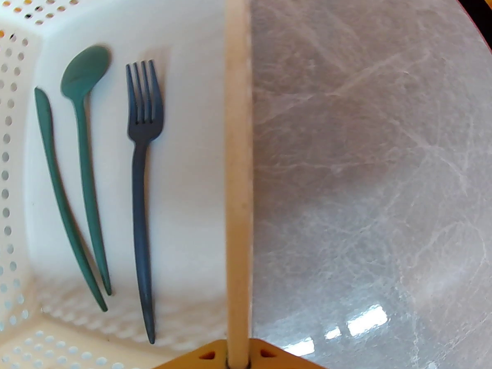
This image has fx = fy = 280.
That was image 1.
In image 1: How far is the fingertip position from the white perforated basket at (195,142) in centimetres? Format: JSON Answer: {"result_cm": 10.6}
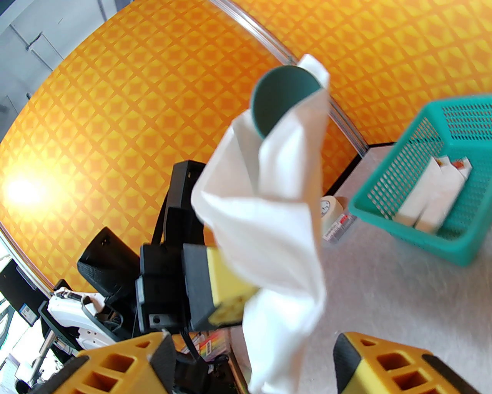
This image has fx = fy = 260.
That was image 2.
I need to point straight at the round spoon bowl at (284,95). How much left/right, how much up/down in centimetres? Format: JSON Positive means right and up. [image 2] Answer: {"right_cm": 1.7, "up_cm": 8.1}
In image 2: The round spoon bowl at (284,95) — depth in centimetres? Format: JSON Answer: {"result_cm": 13.0}
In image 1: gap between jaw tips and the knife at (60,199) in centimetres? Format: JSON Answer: {"result_cm": 15.8}
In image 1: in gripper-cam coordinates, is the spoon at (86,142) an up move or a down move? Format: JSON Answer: {"result": "up"}
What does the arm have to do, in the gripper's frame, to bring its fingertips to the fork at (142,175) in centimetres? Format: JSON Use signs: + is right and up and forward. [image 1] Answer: {"right_cm": -5.5, "up_cm": 2.8, "forward_cm": 8.9}
